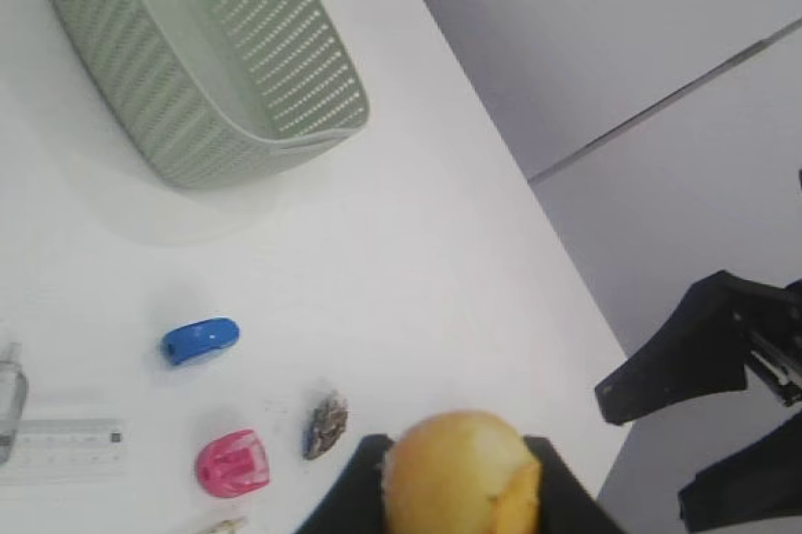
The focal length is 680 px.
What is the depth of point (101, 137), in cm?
43.3
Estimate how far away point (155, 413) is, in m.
0.392
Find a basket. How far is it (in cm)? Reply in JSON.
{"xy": [209, 124], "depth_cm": 39.8}
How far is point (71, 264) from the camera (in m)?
0.389
